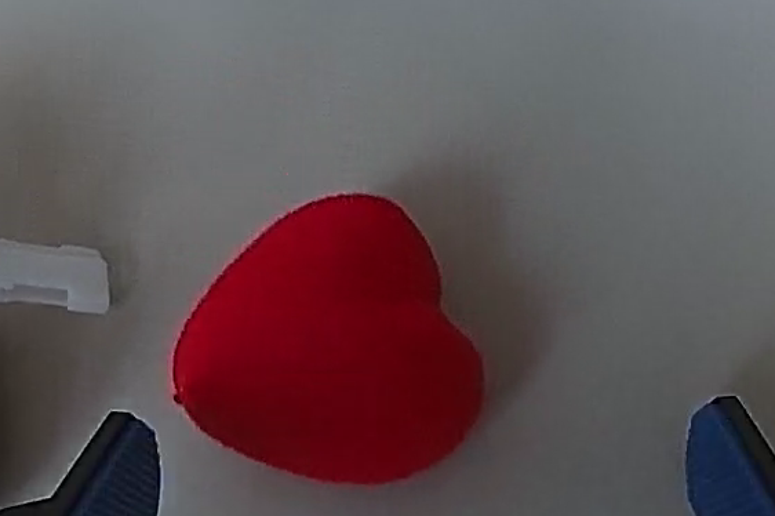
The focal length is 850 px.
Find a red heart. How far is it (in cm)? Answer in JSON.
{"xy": [324, 356], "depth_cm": 12.0}
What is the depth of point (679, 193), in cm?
15.2
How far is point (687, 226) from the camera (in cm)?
14.7
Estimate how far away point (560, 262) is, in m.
0.147
